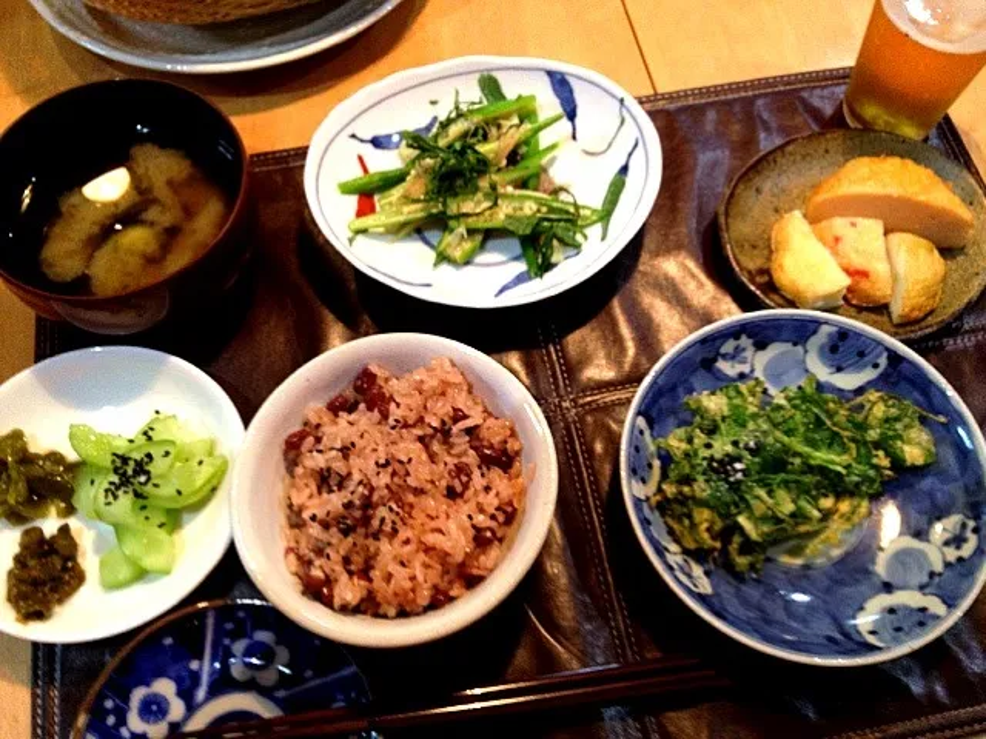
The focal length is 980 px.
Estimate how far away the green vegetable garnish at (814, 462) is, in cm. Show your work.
Edge pixels: (657, 454), (936, 454)
True span ~ 11.5 cm
Span in pixels = 936 - 657 = 279 px
Distance from the camera = focal length * true span / span in pixels = 980 * 11.5 / 279 = 40.4 cm
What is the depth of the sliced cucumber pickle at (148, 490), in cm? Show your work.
Edge pixels: (159, 411), (159, 575)
True span ~ 6.7 cm
Span in pixels = 575 - 411 = 164 px
Distance from the camera = focal length * true span / span in pixels = 980 * 6.7 / 164 = 40.0 cm
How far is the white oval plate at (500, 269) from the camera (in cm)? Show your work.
Edge pixels: (302, 182), (662, 182)
True span ~ 18.4 cm
Span in pixels = 662 - 302 = 360 px
Distance from the camera = focal length * true span / span in pixels = 980 * 18.4 / 360 = 50.1 cm
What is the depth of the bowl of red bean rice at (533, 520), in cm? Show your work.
Edge pixels: (230, 489), (557, 489)
True span ~ 12.7 cm
Span in pixels = 557 - 230 = 327 px
Distance from the camera = focal length * true span / span in pixels = 980 * 12.7 / 327 = 38.1 cm
